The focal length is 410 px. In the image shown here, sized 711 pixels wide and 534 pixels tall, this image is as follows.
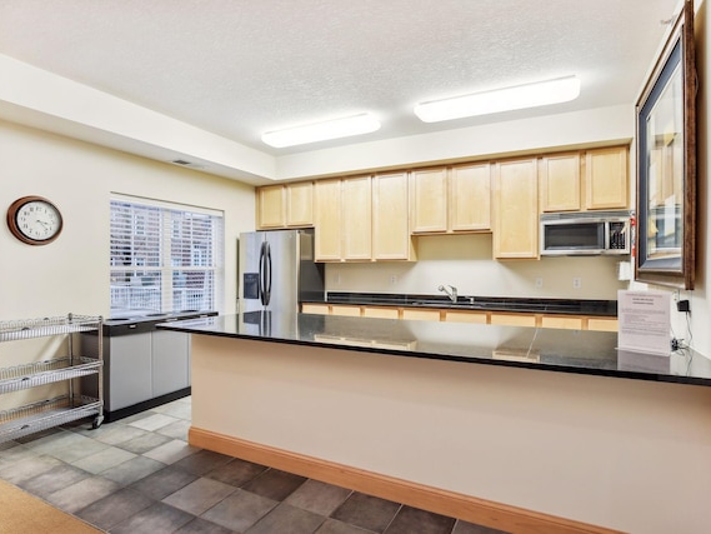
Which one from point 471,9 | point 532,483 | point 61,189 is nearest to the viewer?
point 532,483

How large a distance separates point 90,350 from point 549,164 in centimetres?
438

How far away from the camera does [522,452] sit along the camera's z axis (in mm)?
1872

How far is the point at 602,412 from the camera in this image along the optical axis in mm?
1729

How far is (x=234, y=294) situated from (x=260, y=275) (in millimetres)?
459

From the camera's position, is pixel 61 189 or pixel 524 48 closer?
pixel 524 48

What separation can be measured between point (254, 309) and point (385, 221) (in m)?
1.88

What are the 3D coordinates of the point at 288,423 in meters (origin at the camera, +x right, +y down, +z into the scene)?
(-0.41, 0.94, 2.48)

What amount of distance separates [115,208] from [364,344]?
308 cm

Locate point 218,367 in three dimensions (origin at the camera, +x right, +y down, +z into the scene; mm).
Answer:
(-917, 667, 2749)

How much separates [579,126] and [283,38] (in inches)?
105

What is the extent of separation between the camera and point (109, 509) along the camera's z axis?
2.07 metres

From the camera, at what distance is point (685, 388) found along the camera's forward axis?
1.60 meters

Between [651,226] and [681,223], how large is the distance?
1.85 ft

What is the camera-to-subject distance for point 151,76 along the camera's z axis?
9.71ft

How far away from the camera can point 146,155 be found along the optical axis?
13.0ft

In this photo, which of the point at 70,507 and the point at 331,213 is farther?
the point at 331,213

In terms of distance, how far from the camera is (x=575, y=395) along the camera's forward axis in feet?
5.81

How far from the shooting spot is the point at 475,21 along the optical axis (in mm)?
2318

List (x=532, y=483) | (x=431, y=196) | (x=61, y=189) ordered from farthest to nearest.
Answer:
(x=431, y=196), (x=61, y=189), (x=532, y=483)

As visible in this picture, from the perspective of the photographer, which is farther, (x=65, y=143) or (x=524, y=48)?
(x=65, y=143)

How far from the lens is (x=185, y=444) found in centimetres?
285

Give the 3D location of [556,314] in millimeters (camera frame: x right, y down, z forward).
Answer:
(1806, 426, 3723)
